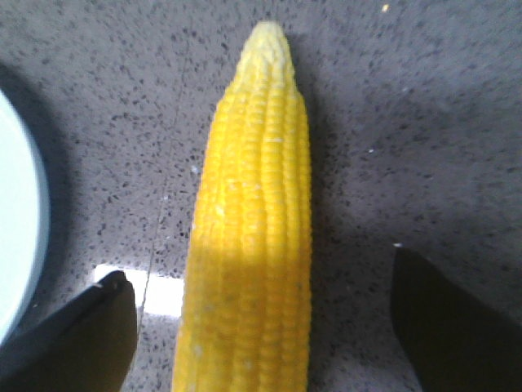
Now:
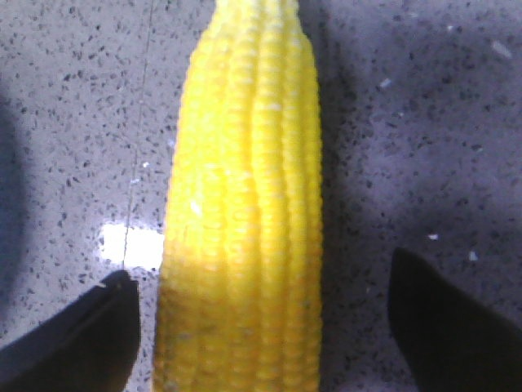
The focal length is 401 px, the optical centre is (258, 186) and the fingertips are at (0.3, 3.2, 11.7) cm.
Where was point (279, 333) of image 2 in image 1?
[279, 306]
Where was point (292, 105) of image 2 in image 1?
[290, 139]
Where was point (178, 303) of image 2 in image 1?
[204, 281]
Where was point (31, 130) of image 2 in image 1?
[82, 157]
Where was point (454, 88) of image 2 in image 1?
[409, 133]
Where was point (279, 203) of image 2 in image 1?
[280, 208]
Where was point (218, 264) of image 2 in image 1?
[236, 251]
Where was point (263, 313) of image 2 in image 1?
[268, 290]
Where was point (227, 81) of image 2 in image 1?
[244, 121]
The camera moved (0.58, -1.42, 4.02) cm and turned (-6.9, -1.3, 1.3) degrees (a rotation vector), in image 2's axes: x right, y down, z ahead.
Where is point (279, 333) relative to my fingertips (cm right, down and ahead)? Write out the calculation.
In image 1: (279, 306)
Lens distortion: small
With the camera's turn undone = (279, 306) rotated by (6.9, 1.3, -1.3) degrees = (290, 255)
Shift in y = 255 - 333 = -78 px
Pixels from centre = 255 - 186 = 69 px
Depth = (focal length * move down - pixels from centre * move ahead) / shift = (401 * (-1.42) - 69 * 4.02) / (-78) = (-569.42 - 277.38) / (-78) = -846.8 / (-78) = 10.9 cm
Right of the camera = (x - centre x) * depth / focal length = (279 - 258) * 10.9 / 401 = 0.6 cm
Down from the camera = (y - centre y) * depth / focal length = (333 - 186) * 10.9 / 401 = 4.0 cm
Offset = (right, down, depth) - fingertips = (0.6, 4.0, 10.9) - (0.3, 3.2, 11.7) = (0.3, 0.8, -0.8) cm
Would closing now pinch that exact spot? yes
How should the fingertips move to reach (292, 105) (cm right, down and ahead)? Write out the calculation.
In image 1: (290, 139)
Lens distortion: small
With the camera's turn undone = (290, 139) rotated by (6.9, 1.3, -1.3) degrees = (298, 88)
Shift in y = 88 - 105 = -17 px
Pixels from centre = 88 - 186 = -98 px
Depth = (focal length * move down - pixels from centre * move ahead) / shift = (401 * (-1.42) - (-98) * 4.02) / (-17) = (-569.42 - (-393.96)) / (-17) = -175.46 / (-17) = 10.3 cm
Right of the camera = (x - centre x) * depth / focal length = (292 - 258) * 10.3 / 401 = 0.9 cm
Down from the camera = (y - centre y) * depth / focal length = (105 - 186) * 10.3 / 401 = -2.1 cm
Offset = (right, down, depth) - fingertips = (0.9, -2.1, 10.3) - (0.3, 3.2, 11.7) = (0.6, -5.3, -1.4) cm
Would closing now pinch that exact spot? no
